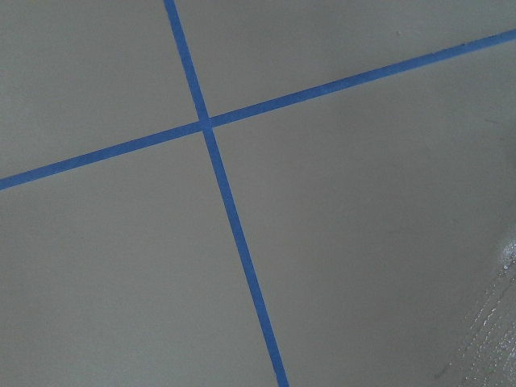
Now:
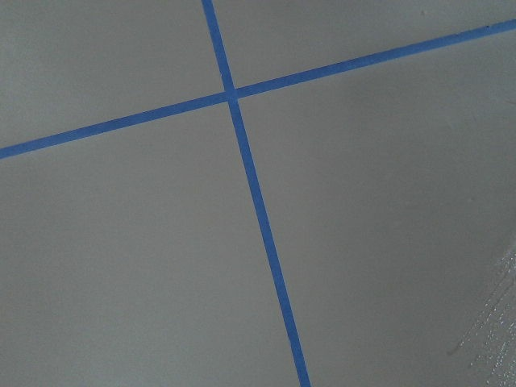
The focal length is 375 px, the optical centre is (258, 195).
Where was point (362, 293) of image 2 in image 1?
[347, 319]
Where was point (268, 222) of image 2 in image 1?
[248, 253]
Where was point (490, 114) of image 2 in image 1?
[469, 134]
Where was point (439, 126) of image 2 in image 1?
[417, 148]
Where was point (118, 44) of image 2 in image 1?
[86, 76]
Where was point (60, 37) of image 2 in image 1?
[25, 71]
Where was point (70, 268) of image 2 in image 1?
[47, 308]
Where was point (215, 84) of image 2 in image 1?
[189, 113]
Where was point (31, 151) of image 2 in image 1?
[1, 190]
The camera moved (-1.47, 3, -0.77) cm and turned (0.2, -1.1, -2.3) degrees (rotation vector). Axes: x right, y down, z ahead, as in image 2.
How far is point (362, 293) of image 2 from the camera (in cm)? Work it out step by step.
In image 1: (347, 319)
Lens distortion: small
Corrected for the turn = (347, 319) rotated by (-0.2, 1.1, 2.3) degrees = (350, 325)
Parallax in y = 325 - 293 = 32 px
Pixels from centre = 325 - 195 = 130 px
Depth = (focal length * move down - pixels from centre * move ahead) / parallax = (375 * 3 - 130 * (-0.77)) / 32 = (1125 - (-100.1)) / 32 = 1225.1 / 32 = 38.3 cm
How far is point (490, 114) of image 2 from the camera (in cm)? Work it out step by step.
In image 1: (469, 134)
Lens distortion: small
Corrected for the turn = (469, 134) rotated by (-0.2, 1.1, 2.3) degrees = (481, 143)
Parallax in y = 143 - 114 = 29 px
Pixels from centre = 143 - 195 = -52 px
Depth = (focal length * move down - pixels from centre * move ahead) / parallax = (375 * 3 - (-52) * (-0.77)) / 29 = (1125 - 40.04) / 29 = 1084.96 / 29 = 37.4 cm
